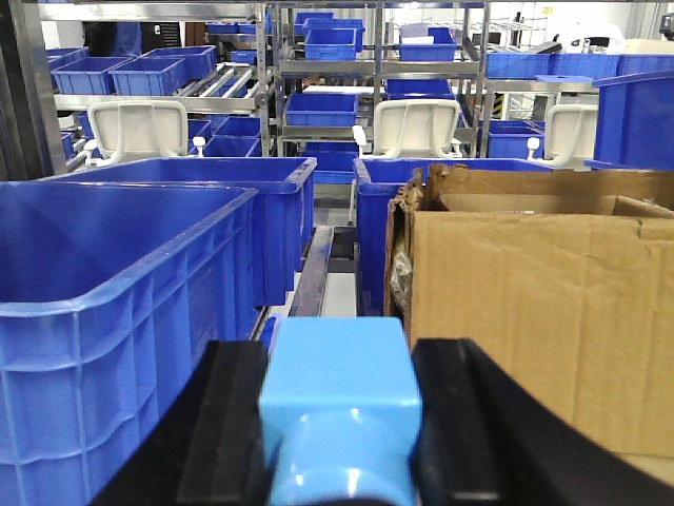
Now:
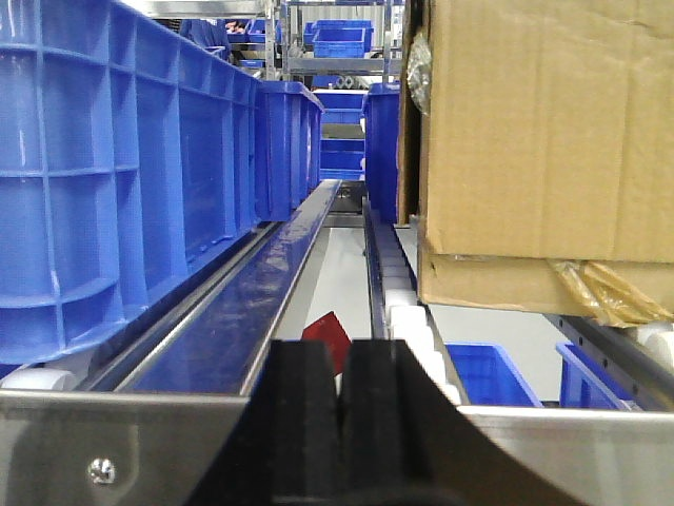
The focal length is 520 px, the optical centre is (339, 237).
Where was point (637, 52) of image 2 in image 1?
[591, 280]
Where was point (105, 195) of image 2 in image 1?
[130, 433]
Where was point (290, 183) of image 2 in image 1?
[285, 272]
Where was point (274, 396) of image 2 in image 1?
on the gripper
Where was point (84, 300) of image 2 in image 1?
out of view
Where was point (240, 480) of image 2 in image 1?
on the gripper
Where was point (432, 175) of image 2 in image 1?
hidden
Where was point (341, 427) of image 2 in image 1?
on the gripper
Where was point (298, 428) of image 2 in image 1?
on the gripper
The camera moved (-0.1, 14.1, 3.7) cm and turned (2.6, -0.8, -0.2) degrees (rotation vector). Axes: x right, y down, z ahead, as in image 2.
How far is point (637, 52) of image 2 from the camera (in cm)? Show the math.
In image 1: (591, 280)
Lens distortion: small
Corrected for the turn = (591, 280) rotated by (-2.6, 0.8, 0.2) degrees = (601, 305)
Parallax in y = 305 − 52 = 253 px
Pixels from centre = 305 − 237 = 68 px
Depth = (focal length × move down − pixels from centre × move ahead) / parallax = (520 × 14.1 − 68 × 3.7) / 253 = (7332 − 251.6) / 253 = 7080.4 / 253 = 28.0 cm
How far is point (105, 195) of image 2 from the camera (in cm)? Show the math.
In image 1: (130, 433)
Lens distortion: small
Corrected for the turn = (130, 433) rotated by (-2.6, 0.8, 0.2) degrees = (134, 459)
Parallax in y = 459 − 195 = 264 px
Pixels from centre = 459 − 237 = 222 px
Depth = (focal length × move down − pixels from centre × move ahead) / parallax = (520 × 14.1 − 222 × 3.7) / 264 = (7332 − 821.4) / 264 = 6510.6 / 264 = 24.7 cm
